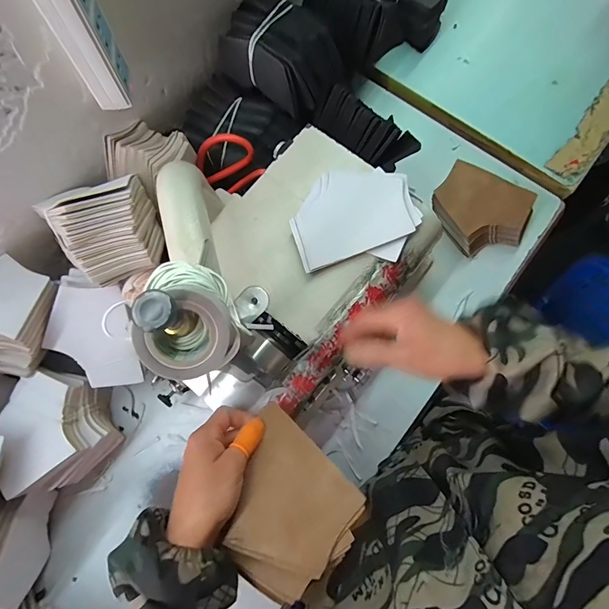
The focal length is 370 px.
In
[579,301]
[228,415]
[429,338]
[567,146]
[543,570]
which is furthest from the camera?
[579,301]

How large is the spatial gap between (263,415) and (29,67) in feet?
1.340

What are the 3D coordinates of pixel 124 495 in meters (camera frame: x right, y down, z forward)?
(-0.253, 0.268, 0.520)

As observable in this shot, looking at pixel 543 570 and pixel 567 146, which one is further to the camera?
pixel 567 146

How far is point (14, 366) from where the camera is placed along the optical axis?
0.442 m

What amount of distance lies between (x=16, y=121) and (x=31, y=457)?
0.371 meters

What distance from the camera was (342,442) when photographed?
52.5cm

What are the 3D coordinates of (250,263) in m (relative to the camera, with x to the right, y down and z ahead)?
(-0.064, -0.049, 0.442)

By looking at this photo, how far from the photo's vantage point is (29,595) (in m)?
0.489

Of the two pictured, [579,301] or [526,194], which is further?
[579,301]

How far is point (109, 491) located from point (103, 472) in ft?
0.091

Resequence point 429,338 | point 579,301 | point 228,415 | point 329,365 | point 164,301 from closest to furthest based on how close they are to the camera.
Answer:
point 164,301
point 429,338
point 228,415
point 329,365
point 579,301

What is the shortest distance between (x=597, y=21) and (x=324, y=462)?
869mm

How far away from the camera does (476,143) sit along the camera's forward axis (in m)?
0.618

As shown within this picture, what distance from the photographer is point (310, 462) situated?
34.8 cm

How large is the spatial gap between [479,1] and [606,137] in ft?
1.086

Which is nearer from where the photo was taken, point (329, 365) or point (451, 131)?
point (329, 365)

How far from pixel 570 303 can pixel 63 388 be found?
4.438 feet

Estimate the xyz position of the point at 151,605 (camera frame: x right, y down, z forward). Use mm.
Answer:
(-109, 214, 263)

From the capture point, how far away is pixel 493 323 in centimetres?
30.8

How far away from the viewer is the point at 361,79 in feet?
2.134

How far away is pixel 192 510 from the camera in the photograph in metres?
0.299

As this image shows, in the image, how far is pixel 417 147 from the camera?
0.471 metres
